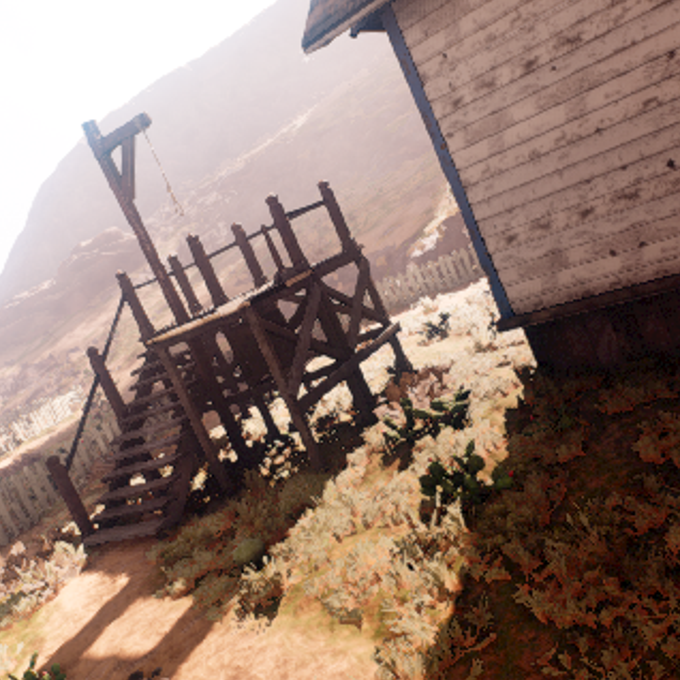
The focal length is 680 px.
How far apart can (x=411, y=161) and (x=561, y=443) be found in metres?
35.6

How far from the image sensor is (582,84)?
22.6ft

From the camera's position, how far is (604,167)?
708 centimetres

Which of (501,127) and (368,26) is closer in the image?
(501,127)

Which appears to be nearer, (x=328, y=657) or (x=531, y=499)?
(x=328, y=657)

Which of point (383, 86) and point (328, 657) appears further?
point (383, 86)

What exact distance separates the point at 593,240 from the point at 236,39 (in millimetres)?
74666

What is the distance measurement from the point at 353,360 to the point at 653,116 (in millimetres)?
4988

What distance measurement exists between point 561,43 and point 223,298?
19.6ft

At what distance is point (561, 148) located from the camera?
23.9ft

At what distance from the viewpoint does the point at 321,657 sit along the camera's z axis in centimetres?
506

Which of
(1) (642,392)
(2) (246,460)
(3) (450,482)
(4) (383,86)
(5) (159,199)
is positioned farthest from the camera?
(5) (159,199)

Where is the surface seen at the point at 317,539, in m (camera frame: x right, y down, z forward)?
(-0.21, 1.95, 6.79)

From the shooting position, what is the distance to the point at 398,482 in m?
7.36

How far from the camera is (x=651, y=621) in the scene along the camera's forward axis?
3897mm

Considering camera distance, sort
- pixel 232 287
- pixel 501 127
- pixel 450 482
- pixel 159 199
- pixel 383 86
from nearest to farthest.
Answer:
pixel 450 482, pixel 501 127, pixel 232 287, pixel 383 86, pixel 159 199

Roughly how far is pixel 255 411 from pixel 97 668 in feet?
27.2

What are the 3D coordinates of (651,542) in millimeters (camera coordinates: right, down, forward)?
(2099, 1352, 4620)

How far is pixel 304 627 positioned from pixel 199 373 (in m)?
5.28

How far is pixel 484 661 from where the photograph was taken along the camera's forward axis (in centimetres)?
426

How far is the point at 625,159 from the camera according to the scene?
693 cm

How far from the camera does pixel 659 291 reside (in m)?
7.13

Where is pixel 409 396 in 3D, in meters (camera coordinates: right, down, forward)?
(0.96, 0.76, 9.34)
